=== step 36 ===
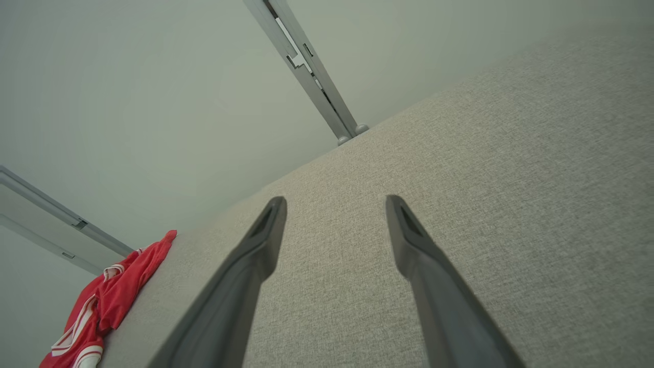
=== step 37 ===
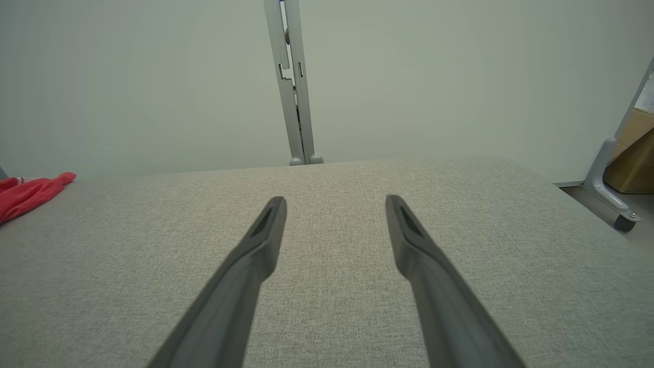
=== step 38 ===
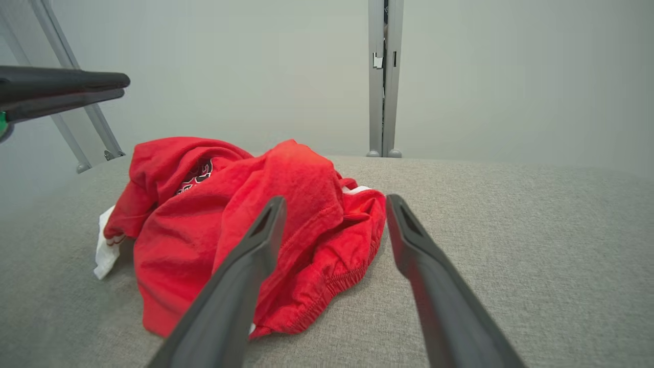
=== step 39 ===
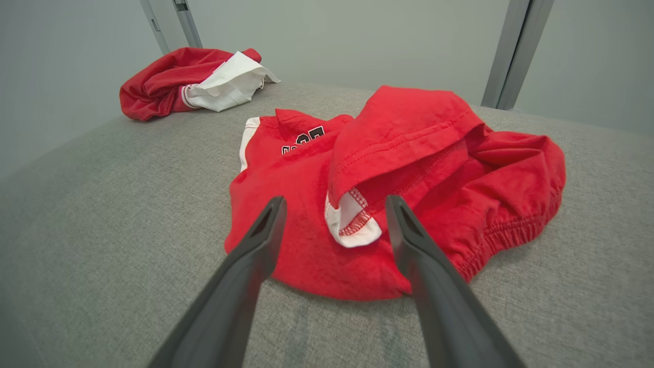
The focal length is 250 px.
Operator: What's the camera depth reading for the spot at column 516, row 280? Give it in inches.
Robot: approx. 5.3 inches
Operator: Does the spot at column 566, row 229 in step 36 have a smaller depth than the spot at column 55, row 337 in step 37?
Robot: yep
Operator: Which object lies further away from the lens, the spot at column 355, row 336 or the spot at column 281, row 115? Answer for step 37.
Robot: the spot at column 281, row 115
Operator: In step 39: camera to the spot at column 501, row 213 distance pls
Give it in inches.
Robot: approx. 5.3 inches
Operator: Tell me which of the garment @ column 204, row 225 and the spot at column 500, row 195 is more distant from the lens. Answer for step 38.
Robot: the spot at column 500, row 195
